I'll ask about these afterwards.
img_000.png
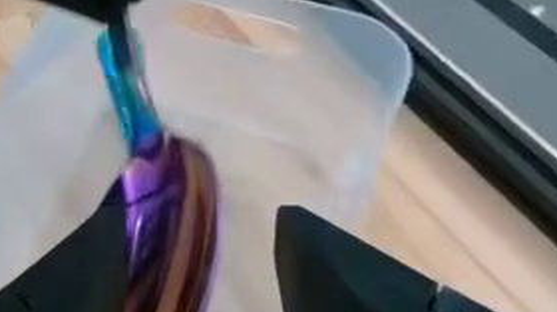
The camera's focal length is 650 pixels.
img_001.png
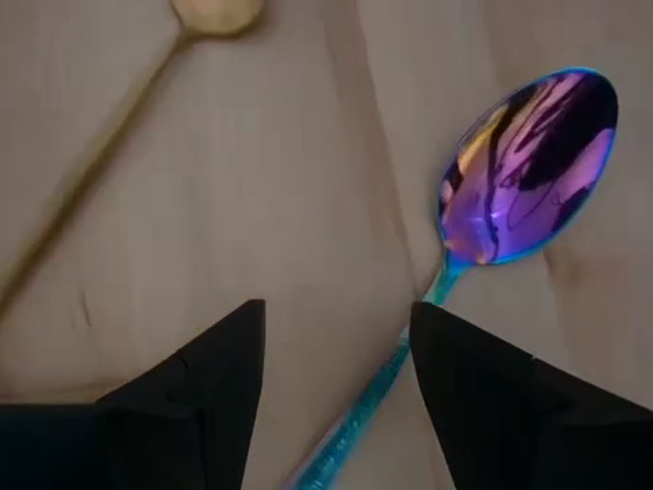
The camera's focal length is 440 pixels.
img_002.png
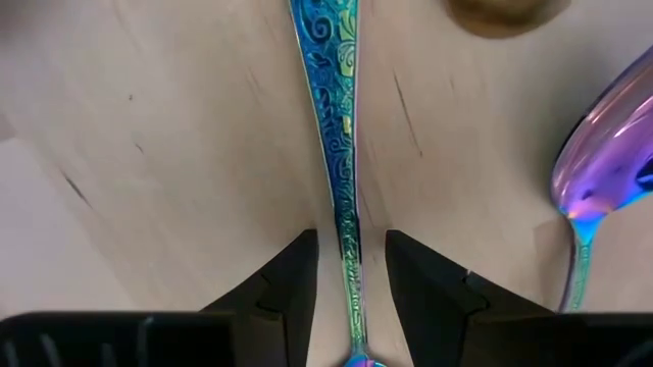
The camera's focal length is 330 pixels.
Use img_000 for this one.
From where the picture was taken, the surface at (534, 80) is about 1462 millimetres away.
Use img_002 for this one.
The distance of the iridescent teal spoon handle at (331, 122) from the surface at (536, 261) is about 85 millimetres.
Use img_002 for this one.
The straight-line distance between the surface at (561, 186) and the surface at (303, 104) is 81 millimetres.
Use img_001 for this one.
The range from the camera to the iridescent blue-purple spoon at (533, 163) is 137 millimetres.
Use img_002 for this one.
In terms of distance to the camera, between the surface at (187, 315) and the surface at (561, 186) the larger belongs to the surface at (561, 186).
